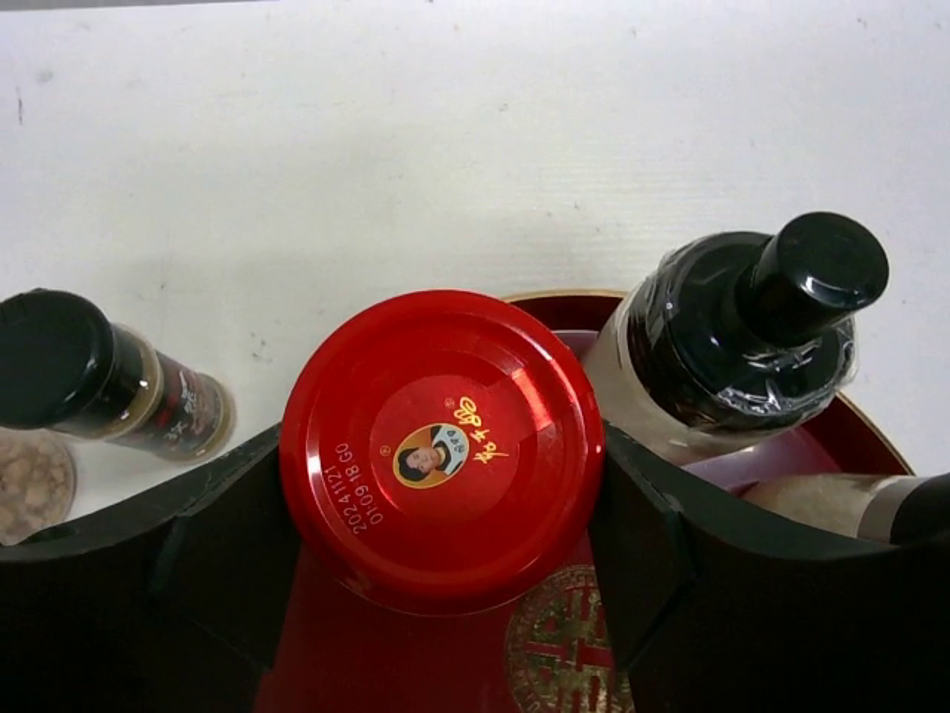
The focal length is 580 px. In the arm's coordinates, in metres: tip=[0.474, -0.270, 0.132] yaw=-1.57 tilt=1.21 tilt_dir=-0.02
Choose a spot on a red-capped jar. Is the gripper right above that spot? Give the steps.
Red-capped jar: at (443, 446)
Spot straight below the gripper: (445, 429)
Offset right in the image ≈ -0.001 m
Offset up in the image ≈ -0.010 m
Image right, in the arm's axes = (cos(yaw), sin(yaw)) = (cos(-1.57), sin(-1.57)) = (0.001, -1.000)
Image up, in the arm's axes = (-sin(yaw), cos(yaw)) = (1.000, 0.001)
Move = offset right · image right + offset up · image up = -0.001 · (0.001, -1.000) + (-0.010) · (1.000, 0.001) = (-0.010, 0.001) m
New position = tip + move = (0.474, -0.270) + (-0.010, 0.001) = (0.464, -0.269) m
Distance to move = √((-0.010)² + 0.001²) = 0.010 m
Lined up (within 0.02 m)? 0.010 < 0.02, so yes
